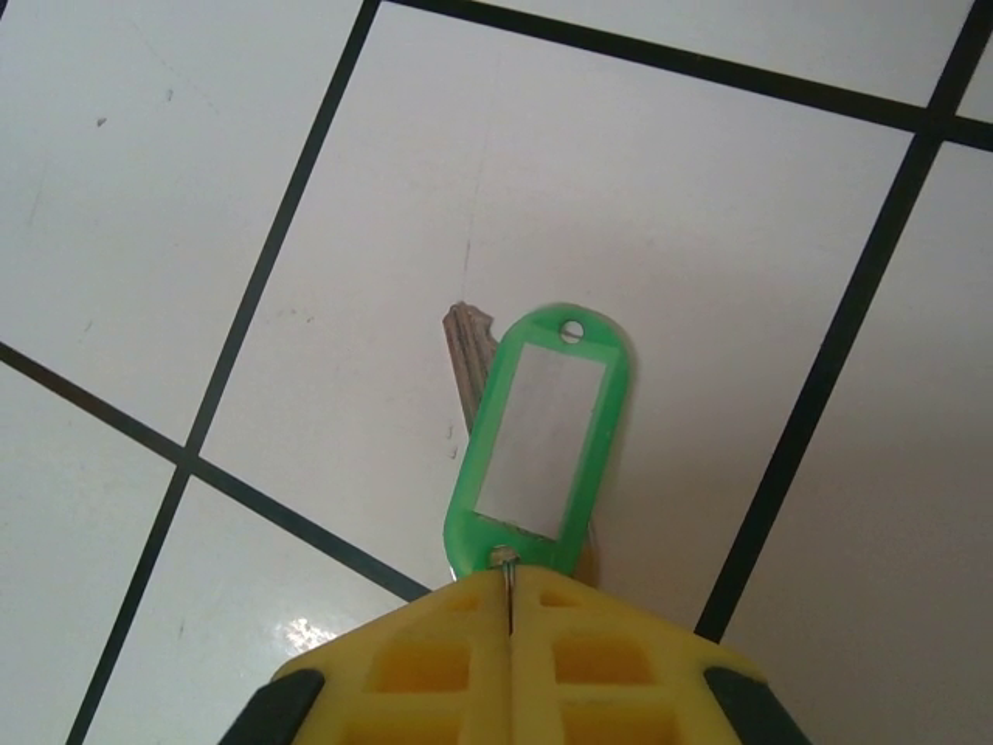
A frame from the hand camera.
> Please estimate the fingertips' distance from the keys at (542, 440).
2.6 cm
